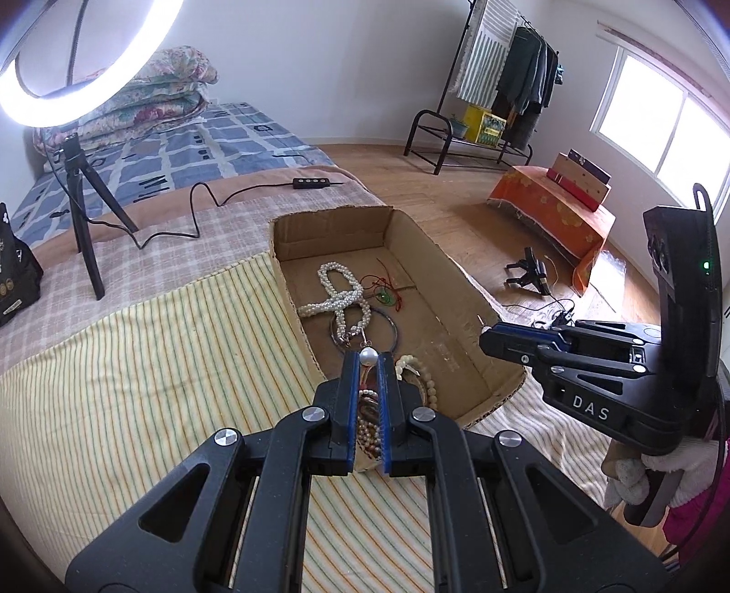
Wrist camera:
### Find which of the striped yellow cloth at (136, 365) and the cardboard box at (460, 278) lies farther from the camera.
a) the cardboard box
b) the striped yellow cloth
a)

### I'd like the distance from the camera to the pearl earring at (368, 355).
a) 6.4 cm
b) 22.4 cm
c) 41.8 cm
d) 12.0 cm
d)

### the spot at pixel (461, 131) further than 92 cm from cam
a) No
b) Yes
b)

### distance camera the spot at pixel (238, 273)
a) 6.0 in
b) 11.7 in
b)

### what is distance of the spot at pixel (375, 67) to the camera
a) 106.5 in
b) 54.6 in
b)

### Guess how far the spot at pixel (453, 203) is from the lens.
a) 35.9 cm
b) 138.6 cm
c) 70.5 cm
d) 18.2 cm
b)

